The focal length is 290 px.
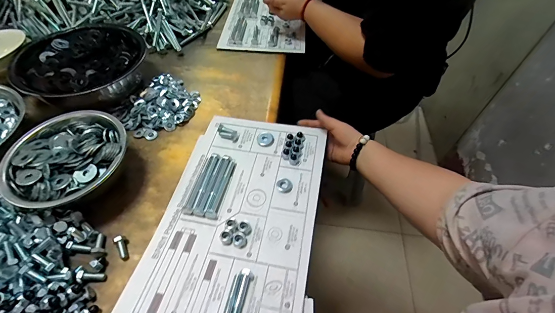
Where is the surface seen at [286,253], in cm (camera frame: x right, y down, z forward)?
(1.2, 13.6, 40.1)

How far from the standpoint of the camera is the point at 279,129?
54.8 centimetres

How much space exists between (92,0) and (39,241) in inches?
23.40

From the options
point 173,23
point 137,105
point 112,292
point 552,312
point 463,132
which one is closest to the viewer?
point 552,312

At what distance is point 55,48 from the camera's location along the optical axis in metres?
0.593

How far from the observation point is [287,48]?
0.744 meters

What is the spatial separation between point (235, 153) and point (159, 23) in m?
0.477

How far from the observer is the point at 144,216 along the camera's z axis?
0.445m

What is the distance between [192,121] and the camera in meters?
0.575

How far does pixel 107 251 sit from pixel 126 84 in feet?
1.122

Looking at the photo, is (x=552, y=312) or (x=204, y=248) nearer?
(x=552, y=312)

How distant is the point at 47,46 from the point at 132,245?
0.478 meters

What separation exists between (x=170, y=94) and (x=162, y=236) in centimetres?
31.2

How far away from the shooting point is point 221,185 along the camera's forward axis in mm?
466

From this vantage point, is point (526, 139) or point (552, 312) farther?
point (526, 139)

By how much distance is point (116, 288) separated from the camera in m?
0.382

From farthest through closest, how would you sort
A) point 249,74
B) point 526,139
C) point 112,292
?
point 526,139
point 249,74
point 112,292

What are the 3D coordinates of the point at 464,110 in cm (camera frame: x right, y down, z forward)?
(79.9, -19.6, 123.0)

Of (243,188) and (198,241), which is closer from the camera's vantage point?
(198,241)

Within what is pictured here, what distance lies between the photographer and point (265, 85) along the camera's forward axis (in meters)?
0.645

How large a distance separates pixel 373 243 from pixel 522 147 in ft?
2.072

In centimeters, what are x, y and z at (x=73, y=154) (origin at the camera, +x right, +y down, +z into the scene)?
(-31.0, -0.3, 43.5)

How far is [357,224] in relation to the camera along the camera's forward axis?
4.077 feet
